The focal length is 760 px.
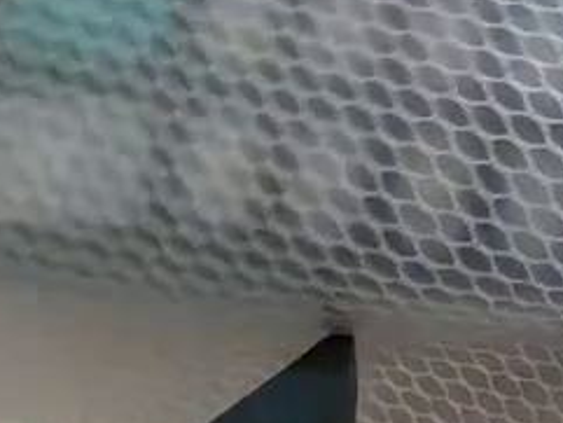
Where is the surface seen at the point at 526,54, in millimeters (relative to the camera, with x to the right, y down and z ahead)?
(35, -23, 106)

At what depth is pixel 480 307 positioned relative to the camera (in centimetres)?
10.6

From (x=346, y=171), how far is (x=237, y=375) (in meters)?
0.04

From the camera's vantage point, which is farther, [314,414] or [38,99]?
[38,99]

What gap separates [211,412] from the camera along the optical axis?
11.7 centimetres

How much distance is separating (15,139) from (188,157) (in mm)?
26

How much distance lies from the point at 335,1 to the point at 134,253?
4.7cm

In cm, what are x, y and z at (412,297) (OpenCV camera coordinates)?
(1.9, 1.2, 10.8)

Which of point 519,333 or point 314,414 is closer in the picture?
point 314,414

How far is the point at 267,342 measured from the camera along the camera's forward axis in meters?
0.11

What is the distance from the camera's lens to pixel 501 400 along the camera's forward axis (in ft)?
0.35

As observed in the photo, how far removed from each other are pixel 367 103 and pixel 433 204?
0.02 metres

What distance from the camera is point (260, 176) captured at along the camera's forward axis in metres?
0.11

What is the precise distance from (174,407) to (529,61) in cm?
7.4

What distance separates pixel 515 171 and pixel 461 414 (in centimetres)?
3.6

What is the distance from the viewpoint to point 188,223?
114mm

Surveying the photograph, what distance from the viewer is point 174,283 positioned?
116mm

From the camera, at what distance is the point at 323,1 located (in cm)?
11.2

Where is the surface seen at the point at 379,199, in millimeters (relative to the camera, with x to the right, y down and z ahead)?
(14, -2, 108)

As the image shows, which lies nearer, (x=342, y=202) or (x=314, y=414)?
(x=314, y=414)

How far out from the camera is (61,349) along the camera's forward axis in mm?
122
